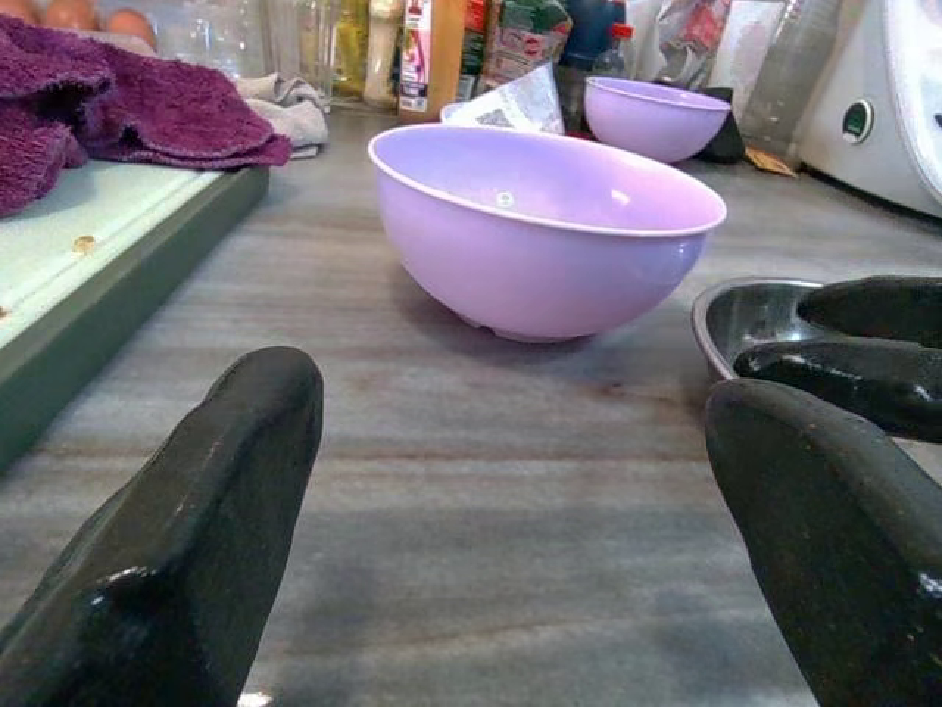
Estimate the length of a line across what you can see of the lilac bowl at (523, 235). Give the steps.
Real size ≈ 11.0 cm
Opposite edges: (383, 221), (698, 253)
Size in the image = sqrt((698 - 383)^2 + (253 - 221)^2) = 317 px
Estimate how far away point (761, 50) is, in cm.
62.8
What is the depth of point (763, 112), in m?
0.67
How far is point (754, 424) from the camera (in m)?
0.09
